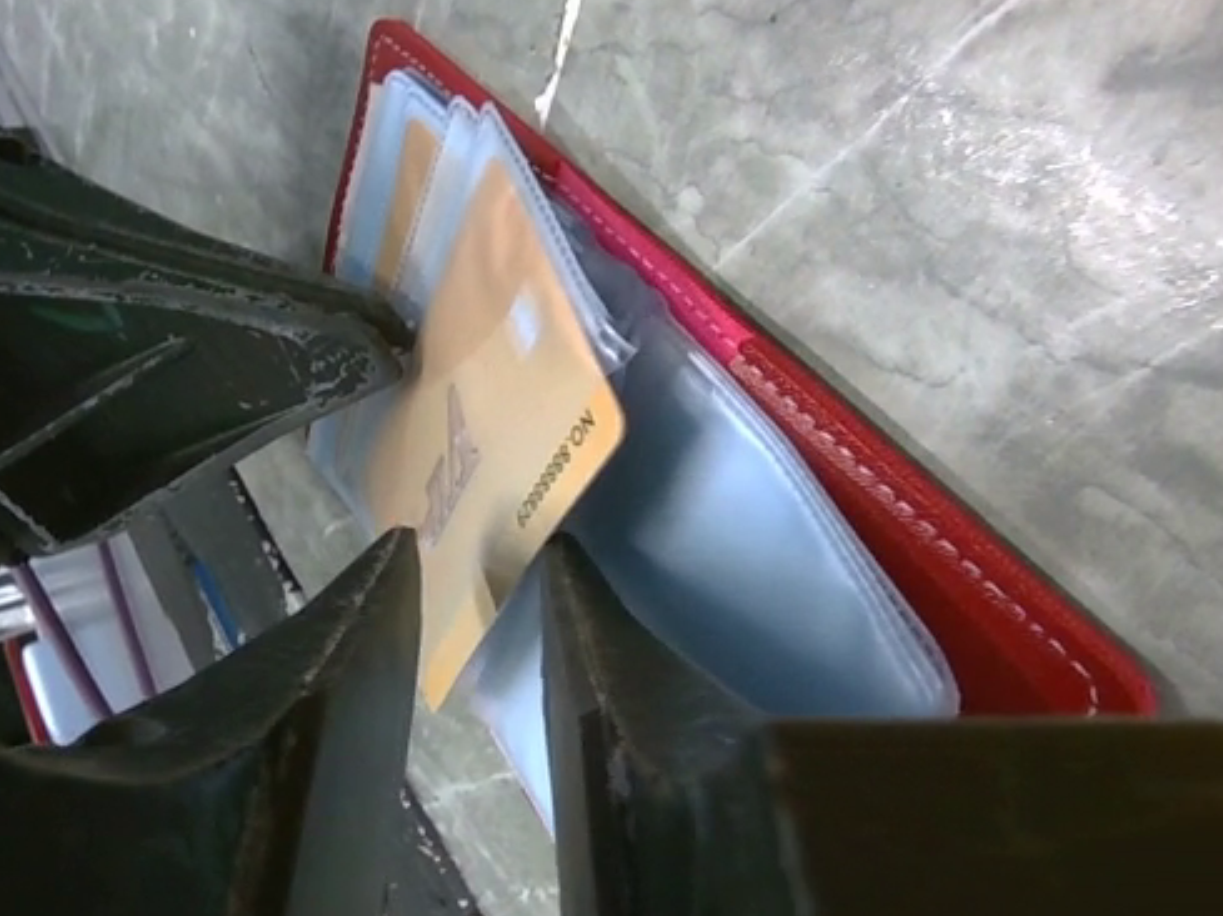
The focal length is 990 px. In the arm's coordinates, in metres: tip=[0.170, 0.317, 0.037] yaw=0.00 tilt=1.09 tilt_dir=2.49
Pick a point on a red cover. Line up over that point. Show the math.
Red cover: pixel (1026, 654)
Going straight down, the gripper lands at: (497, 547)
Offset right in the image ≈ 0.073 m
Offset up in the image ≈ 0.011 m, after correcting for the viewing angle (in raw pixels, the point is below the landing spot)
Image right, in the arm's axes = (cos(yaw), sin(yaw)) = (cos(0.00), sin(0.00)) = (1.000, 0.000)
Image up, in the arm's axes = (-sin(yaw), cos(yaw)) = (0.000, 1.000)
Move = offset right × image right + offset up × image up = 0.073 × (1.000, 0.000) + 0.011 × (0.000, 1.000) = (0.073, 0.011) m
Goal = tip + move = (0.170, 0.317) + (0.073, 0.011) = (0.243, 0.328) m
Distance to move = √(0.073² + 0.011²) = 0.074 m
Lined up to begin with (within 0.02 m)? 0.074 ≥ 0.02, so no
